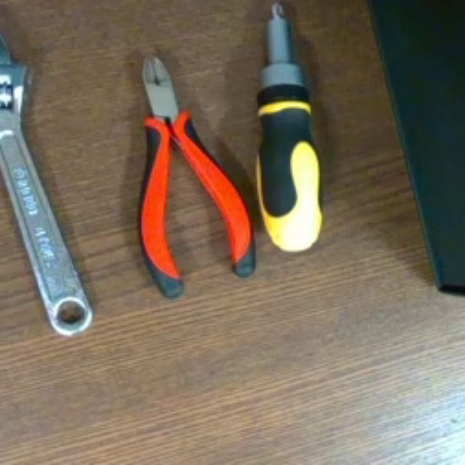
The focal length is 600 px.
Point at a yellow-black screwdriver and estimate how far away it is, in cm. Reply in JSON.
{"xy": [287, 155], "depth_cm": 26.9}
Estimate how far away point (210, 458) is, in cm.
28.0
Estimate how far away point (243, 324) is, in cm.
28.8
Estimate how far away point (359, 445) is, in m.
0.295
